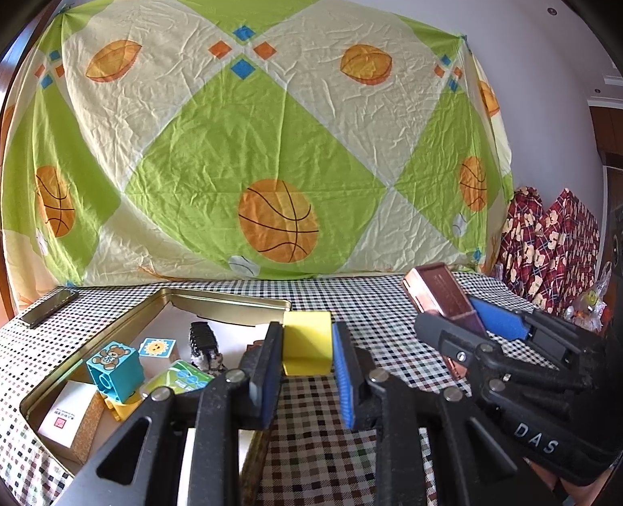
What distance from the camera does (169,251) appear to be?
0.433 meters

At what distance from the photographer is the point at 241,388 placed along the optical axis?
0.071 metres

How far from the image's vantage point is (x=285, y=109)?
1.352ft

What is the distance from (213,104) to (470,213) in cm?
68.5

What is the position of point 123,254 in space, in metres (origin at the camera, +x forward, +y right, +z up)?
(0.396, -0.383, 0.003)

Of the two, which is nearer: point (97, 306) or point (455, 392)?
point (455, 392)

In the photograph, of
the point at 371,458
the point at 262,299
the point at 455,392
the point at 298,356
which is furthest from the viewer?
the point at 262,299

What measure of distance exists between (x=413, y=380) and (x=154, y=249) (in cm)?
49.4

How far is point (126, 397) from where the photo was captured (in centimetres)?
12.6

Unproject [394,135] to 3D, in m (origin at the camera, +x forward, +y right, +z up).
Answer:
(0.486, 0.186, 0.266)

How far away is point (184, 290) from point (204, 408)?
0.981 ft

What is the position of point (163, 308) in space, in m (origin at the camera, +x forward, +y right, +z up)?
(0.310, -0.218, -0.080)

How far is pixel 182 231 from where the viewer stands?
0.424 m

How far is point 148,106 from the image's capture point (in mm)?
328

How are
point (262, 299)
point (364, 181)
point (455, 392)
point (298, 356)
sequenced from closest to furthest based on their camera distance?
point (455, 392) → point (298, 356) → point (262, 299) → point (364, 181)

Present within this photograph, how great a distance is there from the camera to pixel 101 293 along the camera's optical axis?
1.228ft

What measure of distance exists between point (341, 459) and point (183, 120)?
525 mm

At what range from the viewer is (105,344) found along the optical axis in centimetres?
18.6

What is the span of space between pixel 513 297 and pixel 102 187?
3.159ft

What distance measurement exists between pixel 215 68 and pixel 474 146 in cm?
68.5

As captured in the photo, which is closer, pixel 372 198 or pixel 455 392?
pixel 455 392

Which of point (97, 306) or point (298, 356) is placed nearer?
point (298, 356)

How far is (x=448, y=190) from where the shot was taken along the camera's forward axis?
559mm
